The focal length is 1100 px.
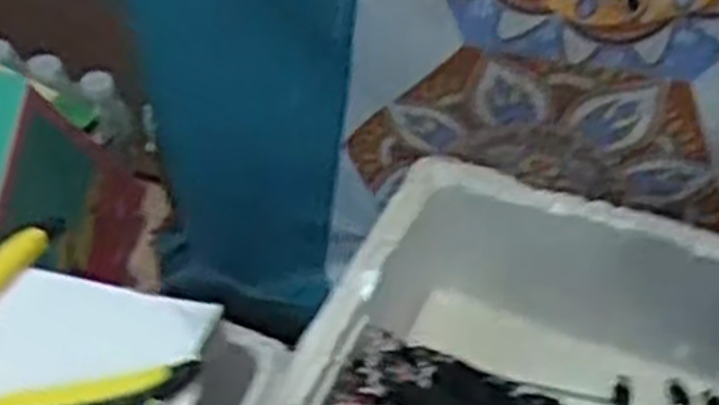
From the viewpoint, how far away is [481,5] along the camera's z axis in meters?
0.787

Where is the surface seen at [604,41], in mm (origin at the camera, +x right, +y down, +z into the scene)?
(170, -112, 791)

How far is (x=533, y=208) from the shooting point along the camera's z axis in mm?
877

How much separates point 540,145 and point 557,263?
98mm

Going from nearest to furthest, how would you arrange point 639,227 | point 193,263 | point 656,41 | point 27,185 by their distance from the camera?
point 27,185 < point 656,41 < point 639,227 < point 193,263

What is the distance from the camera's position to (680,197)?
894mm

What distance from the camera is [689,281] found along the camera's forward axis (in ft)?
2.873

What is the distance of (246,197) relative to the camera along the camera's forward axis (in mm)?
954

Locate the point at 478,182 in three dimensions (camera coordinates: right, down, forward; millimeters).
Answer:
(95, -16, 894)

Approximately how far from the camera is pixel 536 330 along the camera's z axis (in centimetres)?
95.3

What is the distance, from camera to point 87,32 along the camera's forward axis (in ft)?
3.576

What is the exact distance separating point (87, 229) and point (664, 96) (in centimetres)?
43.0

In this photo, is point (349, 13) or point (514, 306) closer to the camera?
point (349, 13)

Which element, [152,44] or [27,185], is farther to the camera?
[152,44]

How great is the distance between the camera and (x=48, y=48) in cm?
112.2

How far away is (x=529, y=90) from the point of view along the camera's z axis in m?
0.839

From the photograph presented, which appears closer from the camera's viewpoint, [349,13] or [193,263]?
[349,13]

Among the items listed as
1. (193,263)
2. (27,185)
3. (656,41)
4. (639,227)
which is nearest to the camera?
(27,185)

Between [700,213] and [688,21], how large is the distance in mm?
195

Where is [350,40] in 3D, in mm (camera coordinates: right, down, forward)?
(-7, -123, 838)

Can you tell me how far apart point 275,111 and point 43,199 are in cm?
23.7

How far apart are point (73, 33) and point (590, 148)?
1.760 ft

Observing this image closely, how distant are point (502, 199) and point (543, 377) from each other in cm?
18.9
